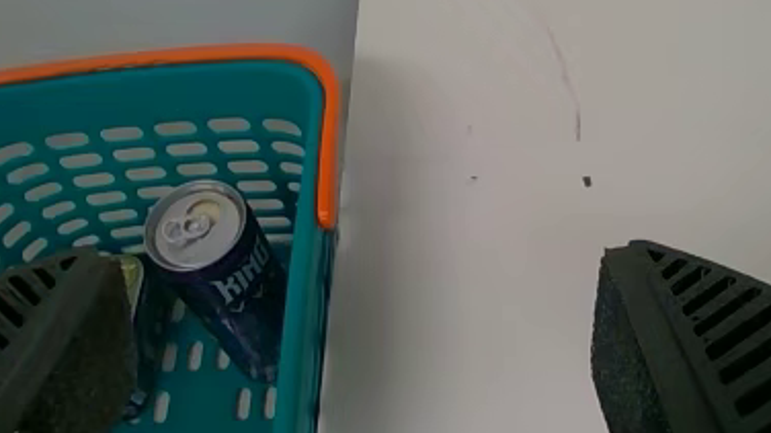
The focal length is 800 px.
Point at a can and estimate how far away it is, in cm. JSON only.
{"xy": [204, 239], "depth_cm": 40.6}
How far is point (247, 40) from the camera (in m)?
0.644
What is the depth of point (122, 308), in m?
0.115
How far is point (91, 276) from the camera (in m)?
0.108
